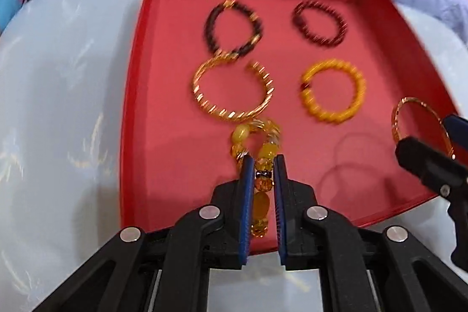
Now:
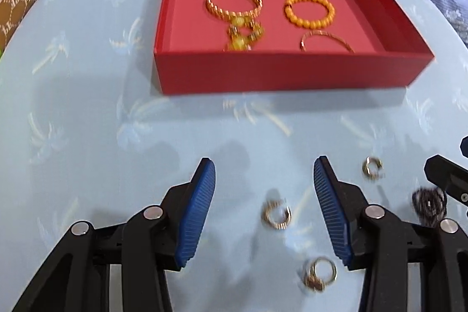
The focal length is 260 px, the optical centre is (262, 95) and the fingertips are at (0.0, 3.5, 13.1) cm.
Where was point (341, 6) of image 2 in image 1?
[369, 70]
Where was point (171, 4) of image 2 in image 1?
[142, 94]
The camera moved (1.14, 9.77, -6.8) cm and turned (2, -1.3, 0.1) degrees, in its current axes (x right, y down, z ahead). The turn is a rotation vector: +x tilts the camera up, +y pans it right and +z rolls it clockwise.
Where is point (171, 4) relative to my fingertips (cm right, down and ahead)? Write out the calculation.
Same point in image 1: (142, 94)
Lens distortion: too large to triangulate
Depth ≈ 22.7 cm
Right of the camera ≈ -8.7 cm
Down from the camera ≈ -8.7 cm
From the fingertips = (right, down, depth) - fingertips = (-8.7, -8.7, 22.7) - (0.0, 3.5, 13.1) = (-8.7, -12.2, 9.6) cm
If I closed now, would that point be between the fingertips? no
